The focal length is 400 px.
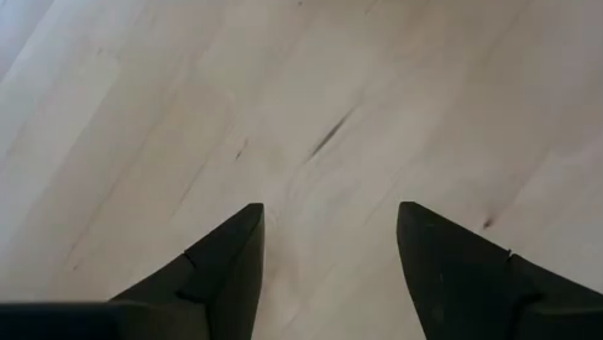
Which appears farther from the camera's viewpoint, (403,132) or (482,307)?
(403,132)

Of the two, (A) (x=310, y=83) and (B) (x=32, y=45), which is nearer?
(A) (x=310, y=83)

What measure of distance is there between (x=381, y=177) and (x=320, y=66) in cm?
7.0

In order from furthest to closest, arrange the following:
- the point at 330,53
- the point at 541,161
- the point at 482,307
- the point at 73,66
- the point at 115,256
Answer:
1. the point at 73,66
2. the point at 115,256
3. the point at 330,53
4. the point at 541,161
5. the point at 482,307

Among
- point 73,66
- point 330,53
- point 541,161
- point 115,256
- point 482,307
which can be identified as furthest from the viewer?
point 73,66

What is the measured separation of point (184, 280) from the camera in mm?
64

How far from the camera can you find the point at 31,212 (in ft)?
0.890

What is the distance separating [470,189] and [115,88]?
22.6cm

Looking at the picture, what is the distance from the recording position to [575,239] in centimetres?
17.8

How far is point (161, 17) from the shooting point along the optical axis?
0.259 m

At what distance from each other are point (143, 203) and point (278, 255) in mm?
93

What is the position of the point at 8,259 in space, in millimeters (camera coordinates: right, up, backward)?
(-205, -62, -273)

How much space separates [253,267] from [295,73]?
15.7cm

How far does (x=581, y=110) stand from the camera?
182mm

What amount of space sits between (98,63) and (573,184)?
0.289 m

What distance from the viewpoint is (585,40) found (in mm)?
185

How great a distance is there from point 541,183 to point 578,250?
3.1 centimetres

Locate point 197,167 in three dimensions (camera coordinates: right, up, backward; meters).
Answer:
(-0.062, 0.002, -0.237)

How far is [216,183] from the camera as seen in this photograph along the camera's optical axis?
0.761 ft

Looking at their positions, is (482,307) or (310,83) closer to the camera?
(482,307)

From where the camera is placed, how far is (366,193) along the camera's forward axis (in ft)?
0.676

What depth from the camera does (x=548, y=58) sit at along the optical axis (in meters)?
0.188

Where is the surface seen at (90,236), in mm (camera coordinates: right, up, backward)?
(-136, -43, -254)
